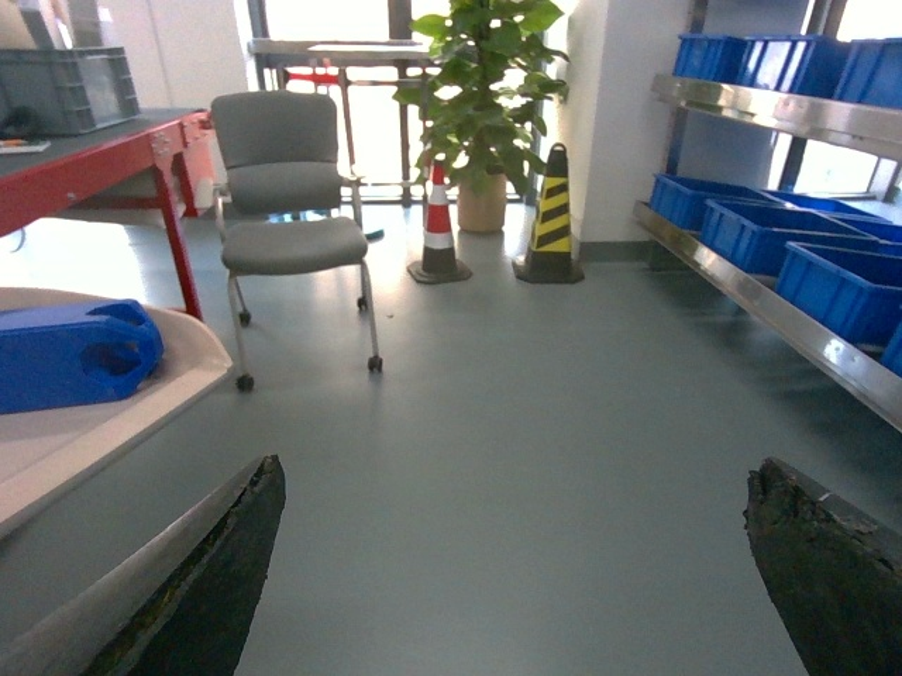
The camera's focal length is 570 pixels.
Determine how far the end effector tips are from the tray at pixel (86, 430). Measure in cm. The tray at pixel (86, 430) is 26.3 cm away.
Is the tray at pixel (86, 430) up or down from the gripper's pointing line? The gripper should go down.
